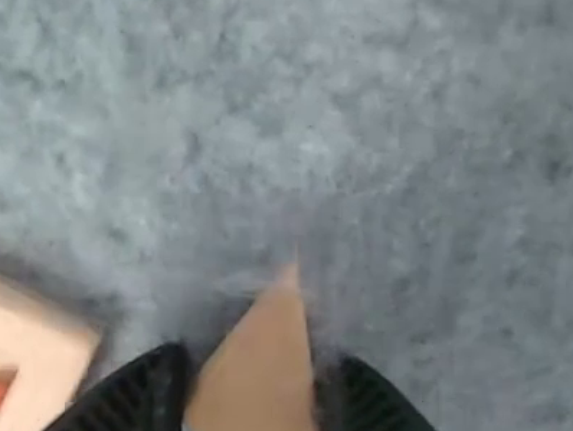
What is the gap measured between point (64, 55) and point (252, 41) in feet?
0.103

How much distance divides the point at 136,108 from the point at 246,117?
0.062 feet

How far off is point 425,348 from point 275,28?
0.064 meters

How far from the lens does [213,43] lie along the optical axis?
11.0 centimetres

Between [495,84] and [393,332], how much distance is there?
4.7 centimetres

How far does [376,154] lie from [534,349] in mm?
48

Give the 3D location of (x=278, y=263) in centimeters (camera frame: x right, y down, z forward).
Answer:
(-0.1, 0.9, 11.8)

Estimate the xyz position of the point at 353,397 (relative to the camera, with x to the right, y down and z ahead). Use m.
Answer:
(0.011, 0.031, 0.110)

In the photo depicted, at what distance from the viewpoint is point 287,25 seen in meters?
0.111

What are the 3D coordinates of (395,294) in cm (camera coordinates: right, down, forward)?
(2.0, 1.5, 12.1)

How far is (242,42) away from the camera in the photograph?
11.1 cm

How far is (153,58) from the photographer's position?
0.359 feet

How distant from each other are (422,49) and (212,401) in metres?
0.070

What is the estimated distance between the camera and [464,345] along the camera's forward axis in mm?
124

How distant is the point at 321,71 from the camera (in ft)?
0.370

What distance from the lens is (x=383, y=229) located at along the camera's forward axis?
0.119 m

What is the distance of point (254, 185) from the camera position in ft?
0.378

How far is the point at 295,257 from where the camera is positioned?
11.8 centimetres
